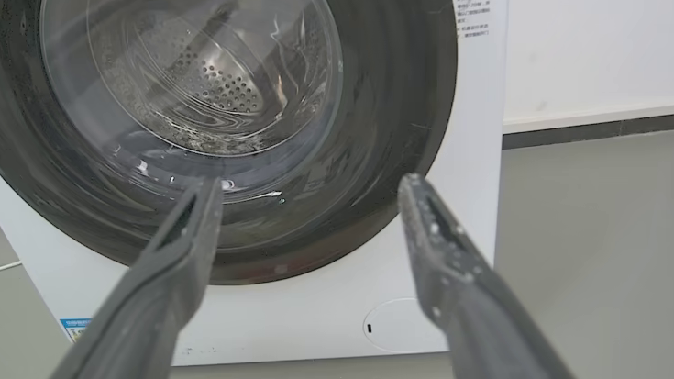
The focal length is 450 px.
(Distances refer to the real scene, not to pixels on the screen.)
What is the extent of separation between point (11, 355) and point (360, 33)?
88.1 cm

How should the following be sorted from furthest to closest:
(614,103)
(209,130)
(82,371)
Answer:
1. (614,103)
2. (209,130)
3. (82,371)

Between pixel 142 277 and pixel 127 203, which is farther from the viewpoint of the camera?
pixel 127 203

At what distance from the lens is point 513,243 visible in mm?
896

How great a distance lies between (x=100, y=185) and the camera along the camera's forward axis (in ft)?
1.614

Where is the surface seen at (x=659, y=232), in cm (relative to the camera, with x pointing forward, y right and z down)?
(86.8, 59.0, 7.8)

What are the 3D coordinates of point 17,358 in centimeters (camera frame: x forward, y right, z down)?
(80.5, -59.4, 31.6)

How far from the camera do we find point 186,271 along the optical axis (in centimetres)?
8.9

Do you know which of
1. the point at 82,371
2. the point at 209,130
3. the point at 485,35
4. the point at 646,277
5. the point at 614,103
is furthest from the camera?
the point at 614,103

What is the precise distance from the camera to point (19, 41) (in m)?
0.410

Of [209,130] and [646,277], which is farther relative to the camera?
[646,277]

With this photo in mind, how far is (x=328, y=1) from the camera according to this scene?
0.388m

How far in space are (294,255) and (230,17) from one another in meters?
0.265

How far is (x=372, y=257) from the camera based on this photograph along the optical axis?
57.8cm

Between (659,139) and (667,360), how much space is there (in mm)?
669

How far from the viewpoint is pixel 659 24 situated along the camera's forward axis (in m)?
0.994

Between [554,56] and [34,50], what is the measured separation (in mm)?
1014

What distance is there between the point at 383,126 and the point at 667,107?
100.5 centimetres

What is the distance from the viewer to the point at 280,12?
1.395ft

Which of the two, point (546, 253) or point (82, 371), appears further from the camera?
point (546, 253)

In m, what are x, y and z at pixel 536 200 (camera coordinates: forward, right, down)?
(1.001, 0.424, 0.021)

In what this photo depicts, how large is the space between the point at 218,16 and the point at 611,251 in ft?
2.586

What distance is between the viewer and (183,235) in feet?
0.308
